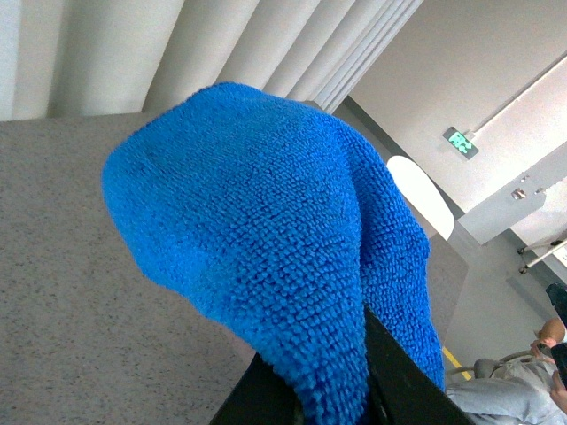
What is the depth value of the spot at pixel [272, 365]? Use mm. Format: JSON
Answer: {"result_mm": 65}
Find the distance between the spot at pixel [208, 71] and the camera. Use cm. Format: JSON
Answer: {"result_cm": 62.4}
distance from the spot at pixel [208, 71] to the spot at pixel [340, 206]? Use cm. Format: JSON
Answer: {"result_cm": 60.6}
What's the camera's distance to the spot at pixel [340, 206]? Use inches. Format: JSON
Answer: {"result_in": 3.7}
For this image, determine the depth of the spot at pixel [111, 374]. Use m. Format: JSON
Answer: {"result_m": 0.335}
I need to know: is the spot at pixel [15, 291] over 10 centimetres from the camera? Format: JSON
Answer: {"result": true}
